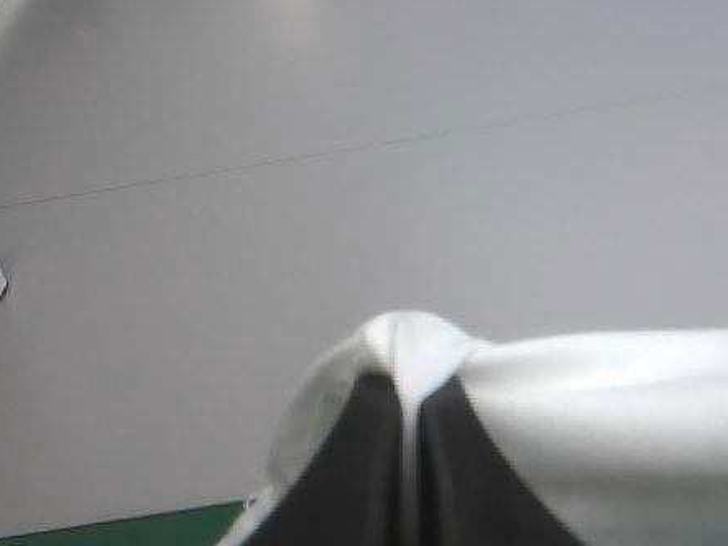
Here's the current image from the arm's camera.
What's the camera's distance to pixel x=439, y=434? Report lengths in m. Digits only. 0.097
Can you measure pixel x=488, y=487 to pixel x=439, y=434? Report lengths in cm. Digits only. 1.2
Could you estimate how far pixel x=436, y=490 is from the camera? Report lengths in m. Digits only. 0.087
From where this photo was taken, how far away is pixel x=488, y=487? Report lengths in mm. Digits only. 86
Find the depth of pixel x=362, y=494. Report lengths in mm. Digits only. 85
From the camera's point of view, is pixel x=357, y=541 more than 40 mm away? yep
